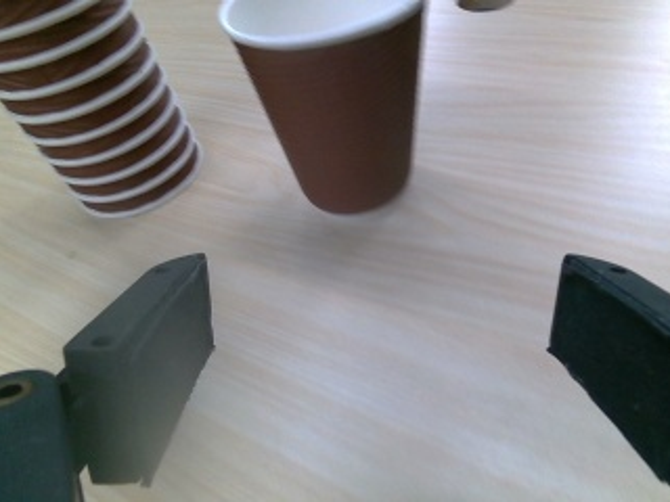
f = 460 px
Between the single brown cup at 338,99 and the surface at 430,86, the one more in the foreground is the single brown cup at 338,99.
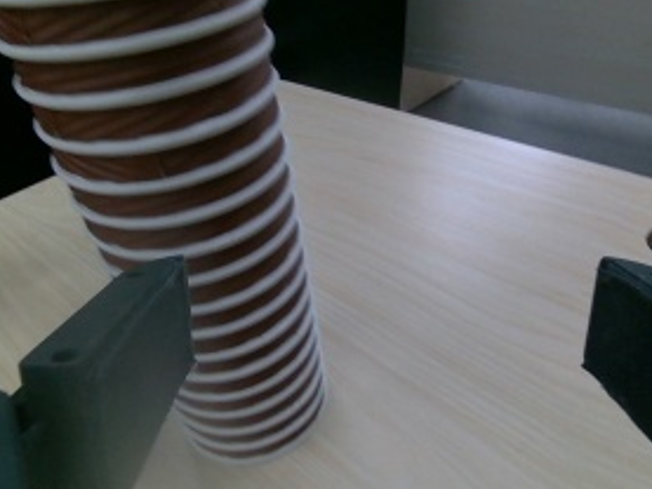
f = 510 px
Between the surface at 285,405 and the surface at 394,64, the one more in the foreground is the surface at 285,405.
